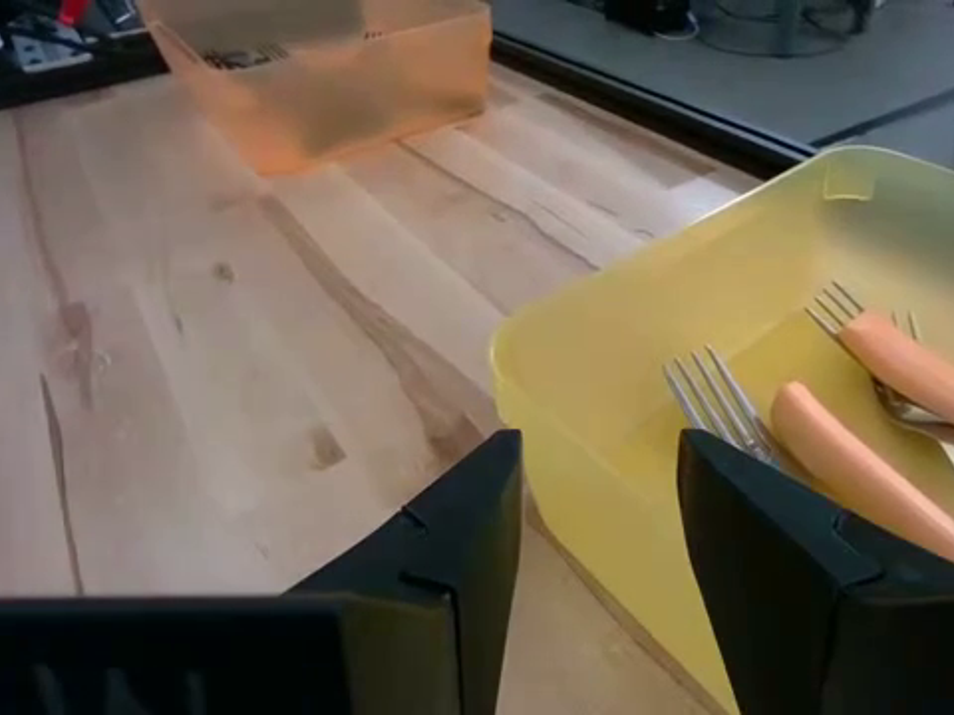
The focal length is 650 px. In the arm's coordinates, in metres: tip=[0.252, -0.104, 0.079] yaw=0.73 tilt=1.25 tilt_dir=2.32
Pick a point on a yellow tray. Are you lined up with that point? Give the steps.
Yellow tray: at (577, 358)
Going straight down, the gripper lands at: (617, 699)
Offset right in the image: about -0.007 m
Offset up in the image: about 0.081 m
Image right, in the arm's axes = (cos(yaw), sin(yaw)) = (cos(0.73), sin(0.73)) = (0.745, 0.667)
Image up, in the arm's axes = (-sin(yaw), cos(yaw)) = (-0.667, 0.745)
Move = offset right * image right + offset up * image up = -0.007 * (0.745, 0.667) + 0.081 * (-0.667, 0.745) = (-0.059, 0.056) m
New position = tip + move = (0.252, -0.104) + (-0.059, 0.056) = (0.193, -0.048) m
Distance to move = sqrt((-0.059)^2 + 0.056^2) = 0.081 m
Lined up (within 0.02 m)? 0.081 >= 0.02, so no
